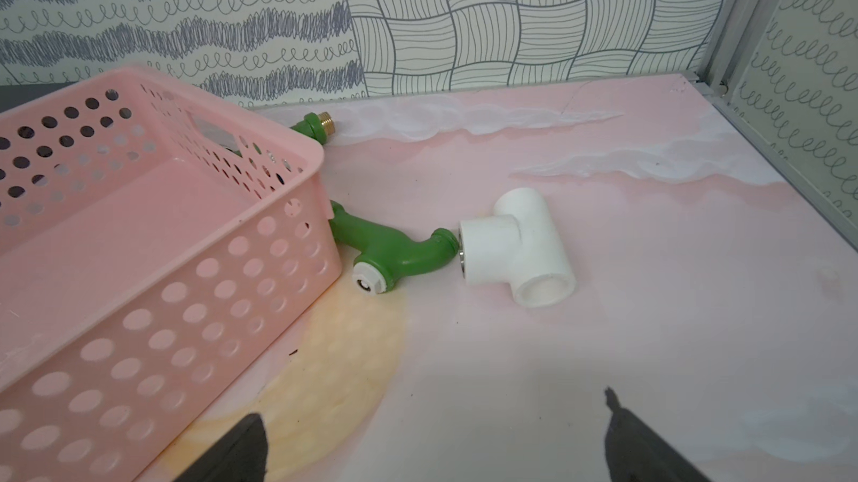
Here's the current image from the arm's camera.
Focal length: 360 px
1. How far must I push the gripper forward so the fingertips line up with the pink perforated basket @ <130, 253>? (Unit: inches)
Approximately 6.9in.
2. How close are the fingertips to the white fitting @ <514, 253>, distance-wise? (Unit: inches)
Approximately 4.7in.
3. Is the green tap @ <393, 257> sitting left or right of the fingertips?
Left.
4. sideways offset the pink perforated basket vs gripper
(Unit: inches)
Left by 9.3in.
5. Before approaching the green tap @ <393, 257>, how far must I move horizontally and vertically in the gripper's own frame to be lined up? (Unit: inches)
Left by 1.0in and down by 0.9in.
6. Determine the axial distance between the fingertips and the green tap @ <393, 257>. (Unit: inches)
Approximately 5.0in.
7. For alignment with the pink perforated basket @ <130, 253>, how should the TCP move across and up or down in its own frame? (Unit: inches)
Left by 9.3in and down by 2.0in.
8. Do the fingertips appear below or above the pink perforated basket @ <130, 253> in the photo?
Below.
